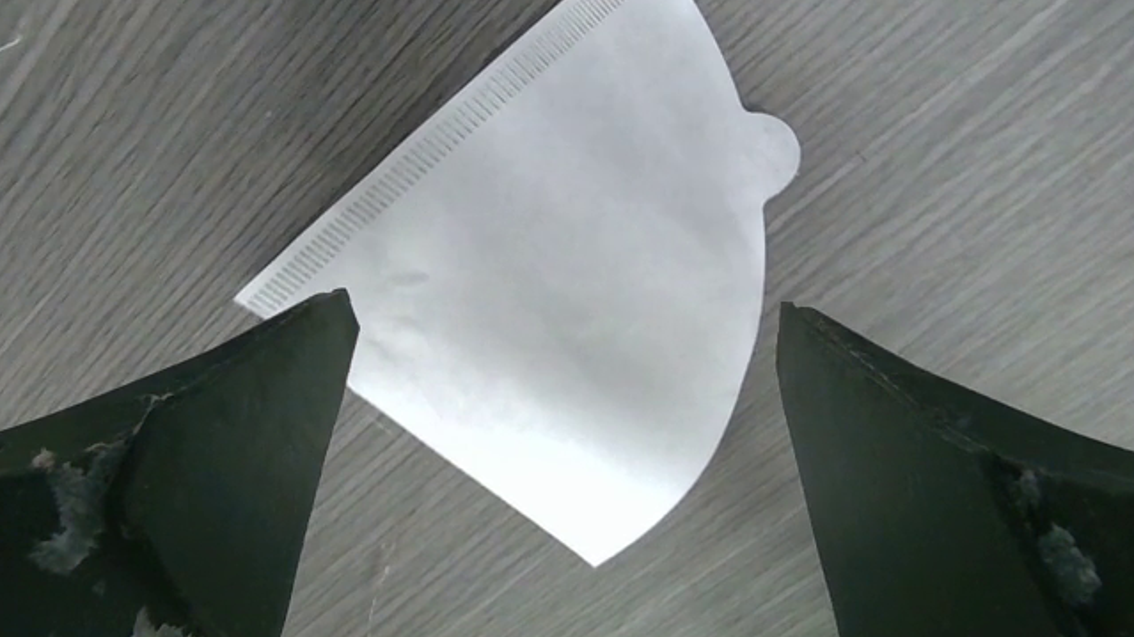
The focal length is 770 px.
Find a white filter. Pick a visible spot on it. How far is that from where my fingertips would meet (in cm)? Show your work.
Where the fingertips would meet: pixel (560, 320), depth ≈ 14.9 cm
White filter: pixel (542, 247), depth ≈ 17.0 cm
Ahead = object depth - fingertip depth = 17.0 - 14.9 = 2.1 cm
Right of the fingertips ≈ -0.4 cm
Down from the fingertips ≈ -1.4 cm
Total distance = sqrt(ahead^2 + right^2 + down^2) = sqrt(2.1^2 + (-0.4)^2 + (-1.4)^2) = 2.6 cm
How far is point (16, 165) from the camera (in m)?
0.17
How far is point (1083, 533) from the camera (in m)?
0.06
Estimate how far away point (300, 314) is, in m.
0.13
